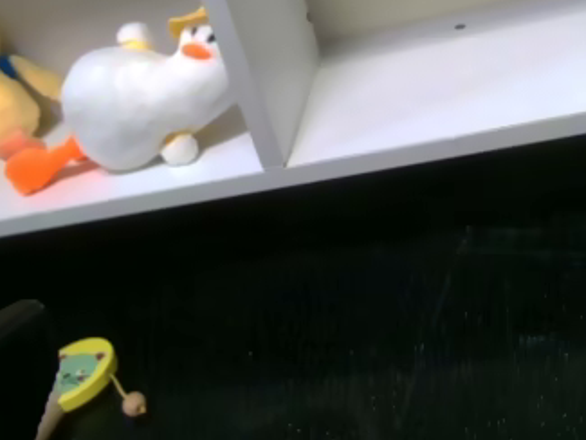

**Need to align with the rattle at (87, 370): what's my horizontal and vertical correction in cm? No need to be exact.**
15 left, then 20 down

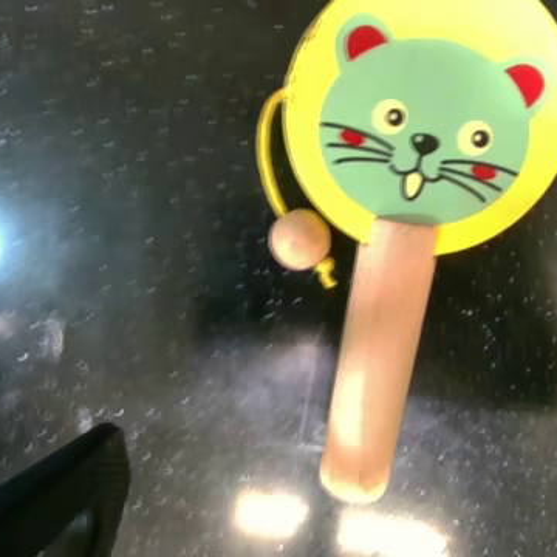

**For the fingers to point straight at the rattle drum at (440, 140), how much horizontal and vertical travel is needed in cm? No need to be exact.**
2 right, then 5 up

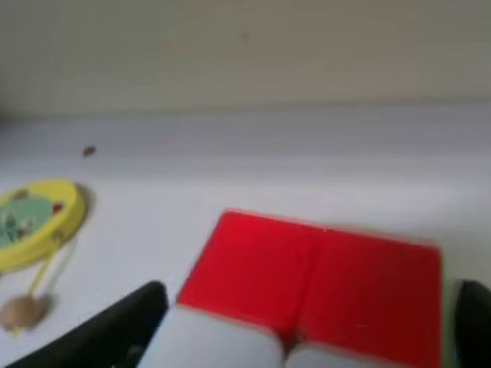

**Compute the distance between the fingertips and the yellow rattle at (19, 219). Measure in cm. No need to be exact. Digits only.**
15

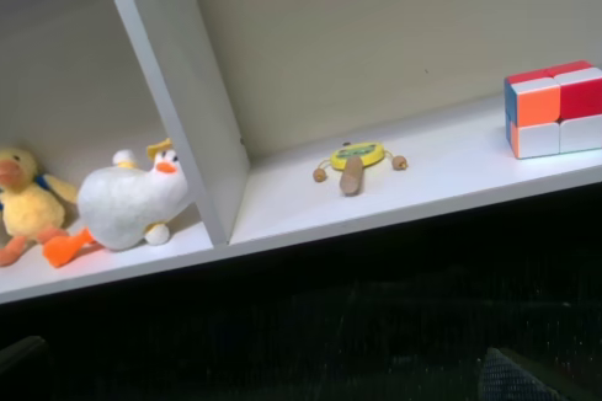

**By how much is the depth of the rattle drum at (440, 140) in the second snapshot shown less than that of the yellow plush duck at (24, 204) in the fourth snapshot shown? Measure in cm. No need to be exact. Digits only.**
35

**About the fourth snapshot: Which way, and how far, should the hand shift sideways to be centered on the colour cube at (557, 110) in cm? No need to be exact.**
21 right

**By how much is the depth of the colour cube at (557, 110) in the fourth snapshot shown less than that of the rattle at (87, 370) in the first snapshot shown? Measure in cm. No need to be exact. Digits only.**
6

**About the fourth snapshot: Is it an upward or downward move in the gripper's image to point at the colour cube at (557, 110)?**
up

